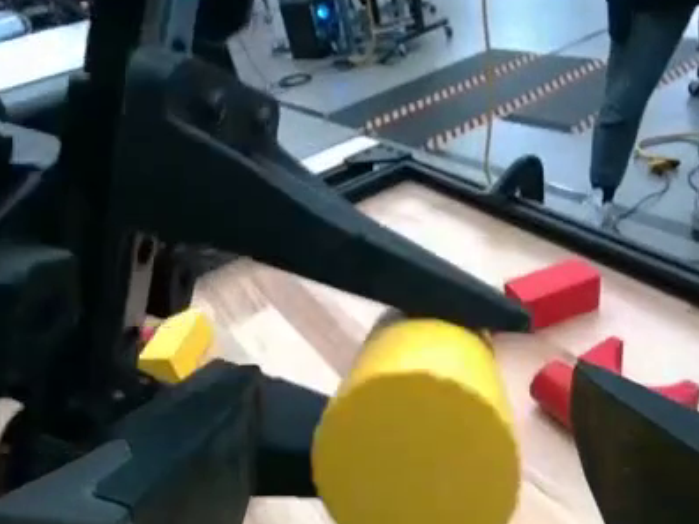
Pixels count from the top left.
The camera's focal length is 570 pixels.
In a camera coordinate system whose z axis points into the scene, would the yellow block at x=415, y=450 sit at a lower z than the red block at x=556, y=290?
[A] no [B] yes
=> B
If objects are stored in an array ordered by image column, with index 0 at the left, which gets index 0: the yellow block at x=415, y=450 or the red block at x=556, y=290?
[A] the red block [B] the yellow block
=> B
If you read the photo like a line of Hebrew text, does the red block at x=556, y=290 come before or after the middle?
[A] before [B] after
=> A
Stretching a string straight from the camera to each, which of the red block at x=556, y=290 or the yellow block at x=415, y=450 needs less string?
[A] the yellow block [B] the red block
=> A
